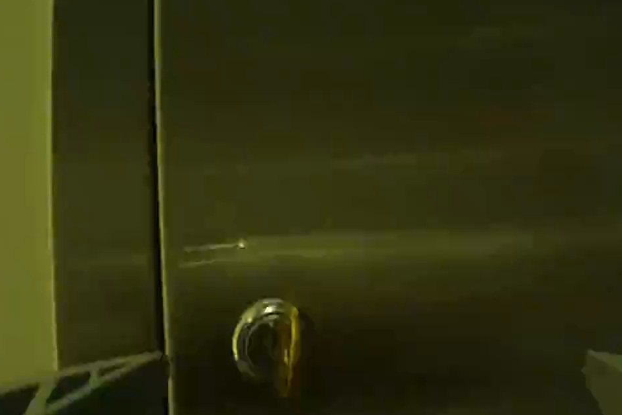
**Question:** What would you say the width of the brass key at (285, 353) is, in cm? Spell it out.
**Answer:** two centimetres

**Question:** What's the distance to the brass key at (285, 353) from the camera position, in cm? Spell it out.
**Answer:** sixteen centimetres

